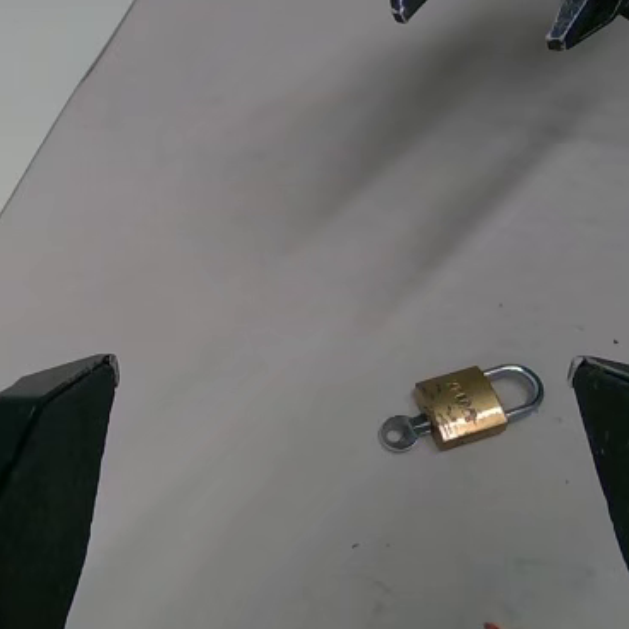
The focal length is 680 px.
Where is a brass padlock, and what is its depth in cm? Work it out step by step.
Location: (462, 407)
Endpoints: (379, 432), (541, 383)
Apparent size = √((541 - 379)² + (432 - 383)²) = 169 px
Actual size ≈ 5.7 cm
Depth = focal length × actual size / apparent size = 680 × 5.7 / 169 = 22.9 cm
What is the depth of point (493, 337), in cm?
24.0
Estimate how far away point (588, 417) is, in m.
0.100
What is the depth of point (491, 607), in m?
0.187
